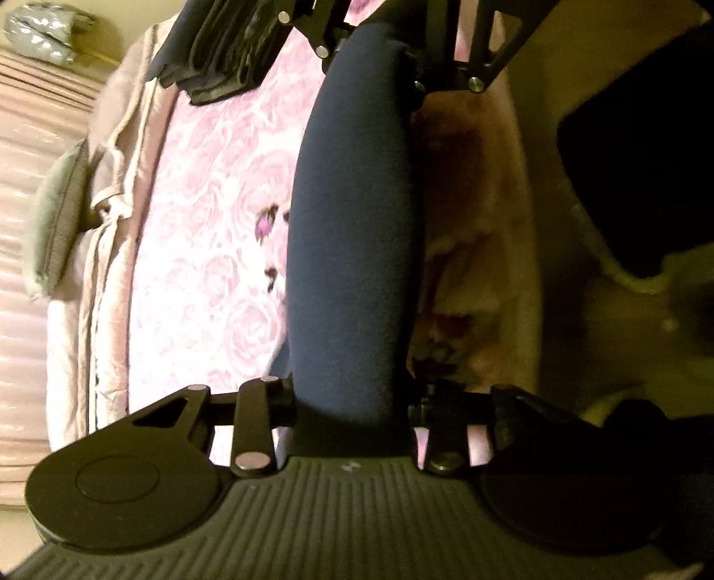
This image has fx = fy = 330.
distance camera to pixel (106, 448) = 0.051 m
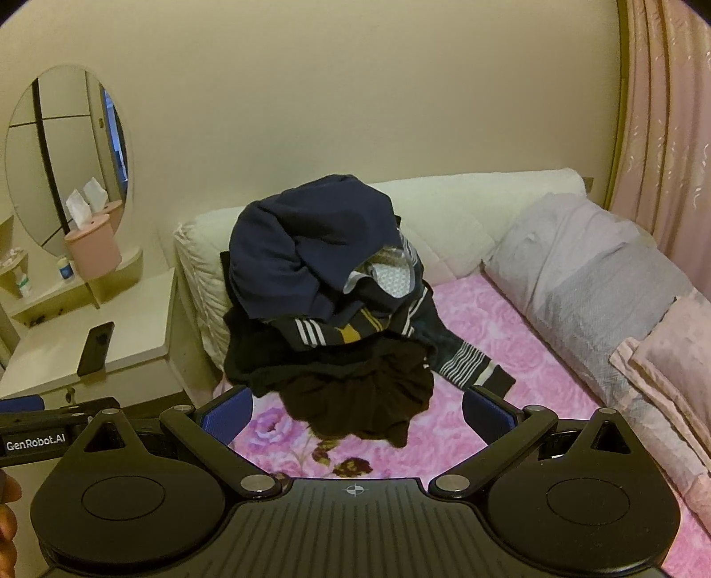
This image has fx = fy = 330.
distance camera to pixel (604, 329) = 0.653 m
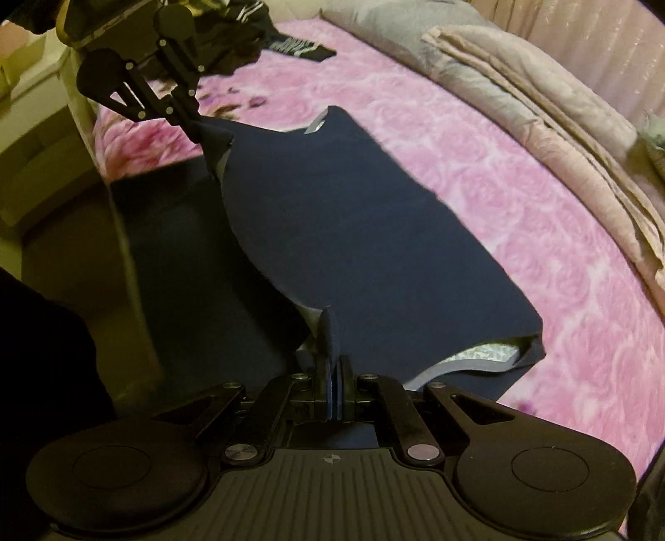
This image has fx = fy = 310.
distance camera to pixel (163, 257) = 0.294 m
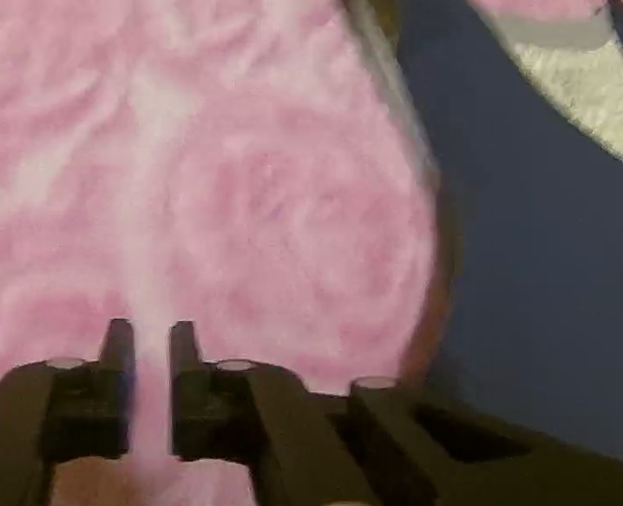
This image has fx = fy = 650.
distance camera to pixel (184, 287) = 0.203 m
